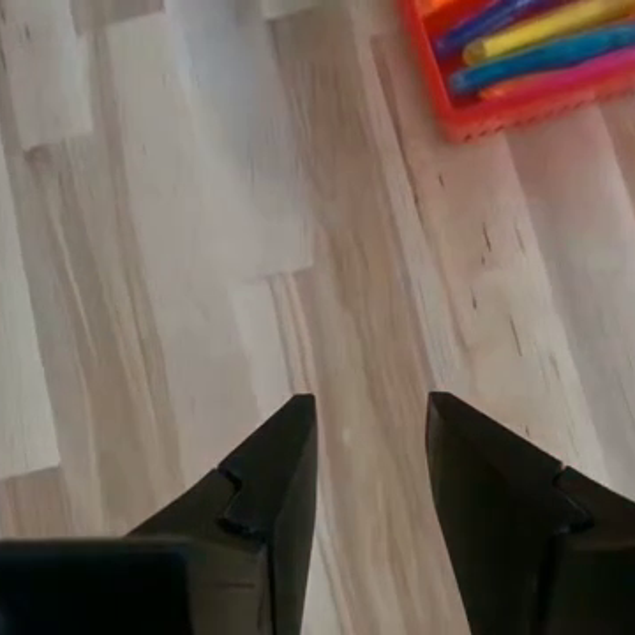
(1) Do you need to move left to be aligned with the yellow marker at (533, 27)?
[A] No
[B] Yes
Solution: A
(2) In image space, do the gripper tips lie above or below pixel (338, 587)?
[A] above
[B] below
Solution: A
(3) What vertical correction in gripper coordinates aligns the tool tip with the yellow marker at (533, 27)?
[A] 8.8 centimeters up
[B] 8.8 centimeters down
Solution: A
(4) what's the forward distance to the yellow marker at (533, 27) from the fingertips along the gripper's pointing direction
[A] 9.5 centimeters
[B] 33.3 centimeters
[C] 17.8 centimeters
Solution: C
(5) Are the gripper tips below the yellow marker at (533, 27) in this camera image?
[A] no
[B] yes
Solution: B
